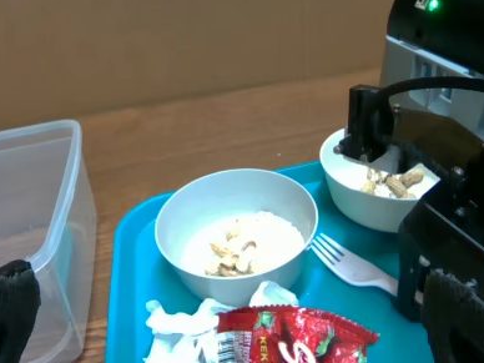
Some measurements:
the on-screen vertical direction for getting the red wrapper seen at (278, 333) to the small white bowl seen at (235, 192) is up
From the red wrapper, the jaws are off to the left as seen in the photo.
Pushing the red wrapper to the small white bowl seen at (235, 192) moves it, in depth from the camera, farther
